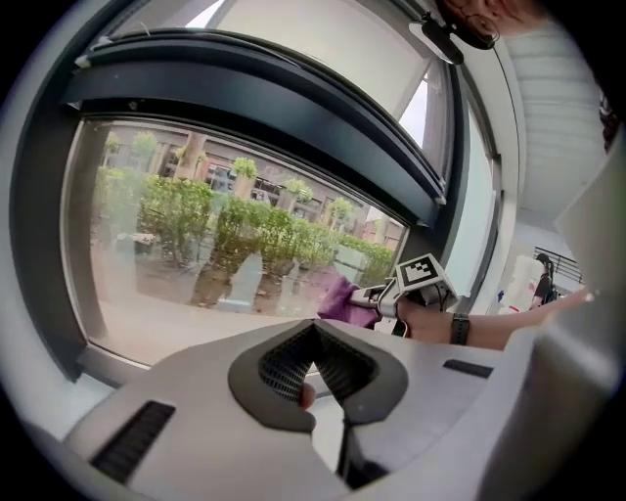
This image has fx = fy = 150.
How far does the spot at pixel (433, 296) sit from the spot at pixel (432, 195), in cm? 24.0 cm or so.
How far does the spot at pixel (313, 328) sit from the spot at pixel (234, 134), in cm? 26.5 cm or so.
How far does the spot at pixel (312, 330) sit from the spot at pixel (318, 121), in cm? 22.7 cm or so.
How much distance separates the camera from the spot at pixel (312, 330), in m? 0.096 m, roughly.
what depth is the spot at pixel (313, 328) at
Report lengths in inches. That's 3.8 in.
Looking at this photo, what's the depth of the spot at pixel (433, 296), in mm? The camera is 200 mm from the spot at pixel (433, 296).
